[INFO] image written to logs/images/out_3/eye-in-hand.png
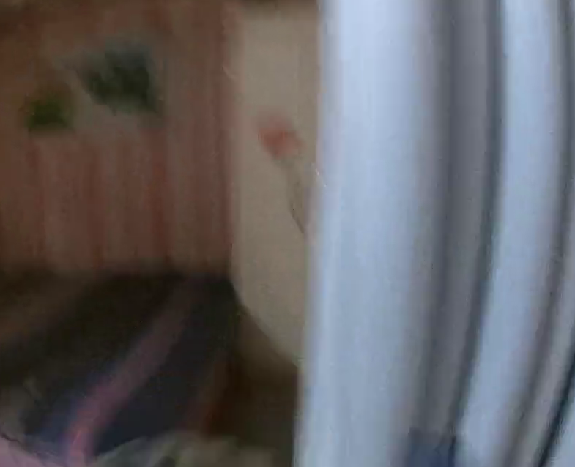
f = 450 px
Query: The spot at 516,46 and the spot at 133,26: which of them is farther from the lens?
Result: The spot at 133,26
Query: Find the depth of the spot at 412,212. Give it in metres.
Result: 0.28 m
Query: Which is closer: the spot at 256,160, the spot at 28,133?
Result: The spot at 256,160
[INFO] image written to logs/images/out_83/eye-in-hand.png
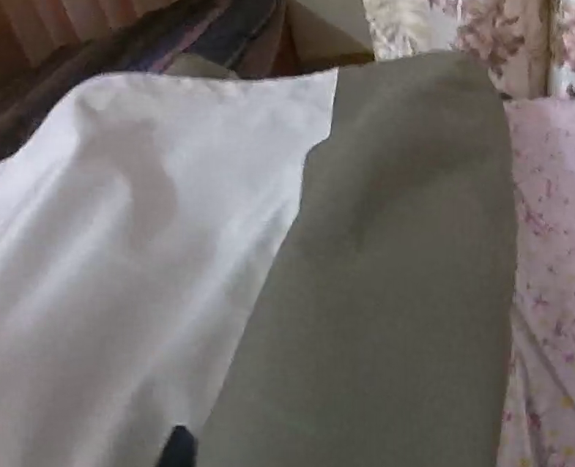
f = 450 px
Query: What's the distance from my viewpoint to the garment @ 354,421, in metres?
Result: 0.08 m
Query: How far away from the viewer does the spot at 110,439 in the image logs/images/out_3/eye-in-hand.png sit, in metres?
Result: 1.18 m
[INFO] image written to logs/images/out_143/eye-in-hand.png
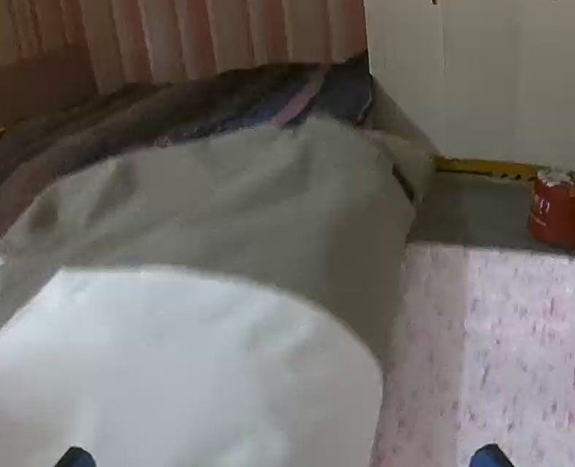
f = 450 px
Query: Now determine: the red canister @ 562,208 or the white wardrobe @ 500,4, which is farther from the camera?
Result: The white wardrobe
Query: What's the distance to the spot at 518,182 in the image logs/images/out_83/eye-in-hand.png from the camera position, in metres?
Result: 0.21 m
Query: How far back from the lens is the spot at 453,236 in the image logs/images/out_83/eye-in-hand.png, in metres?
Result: 0.13 m
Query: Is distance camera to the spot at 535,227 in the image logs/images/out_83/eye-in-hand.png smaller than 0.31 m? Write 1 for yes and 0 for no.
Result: 1
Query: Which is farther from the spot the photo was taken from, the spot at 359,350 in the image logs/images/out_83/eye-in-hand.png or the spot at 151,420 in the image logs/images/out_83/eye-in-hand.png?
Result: The spot at 151,420 in the image logs/images/out_83/eye-in-hand.png
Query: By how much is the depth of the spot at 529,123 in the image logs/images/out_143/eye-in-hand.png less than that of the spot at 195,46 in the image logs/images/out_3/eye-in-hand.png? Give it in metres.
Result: 0.77 m
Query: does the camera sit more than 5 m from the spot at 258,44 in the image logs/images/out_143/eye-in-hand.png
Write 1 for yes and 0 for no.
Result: 0
